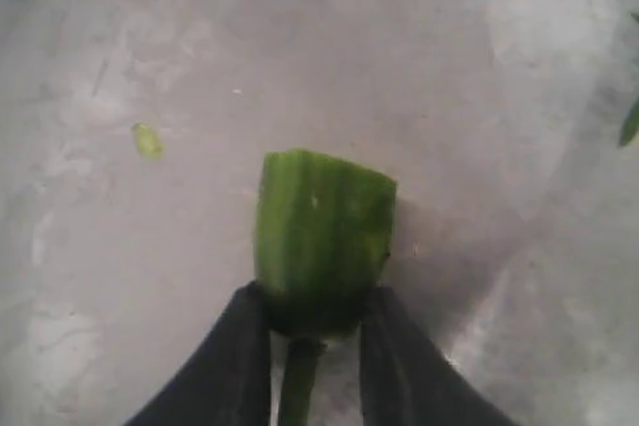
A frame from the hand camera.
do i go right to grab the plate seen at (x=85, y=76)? no
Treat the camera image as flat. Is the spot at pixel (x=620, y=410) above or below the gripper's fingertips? below
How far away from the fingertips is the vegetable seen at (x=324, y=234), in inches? 0.8in
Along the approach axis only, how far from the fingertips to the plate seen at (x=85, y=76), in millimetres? 44mm
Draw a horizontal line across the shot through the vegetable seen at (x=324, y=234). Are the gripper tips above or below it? below
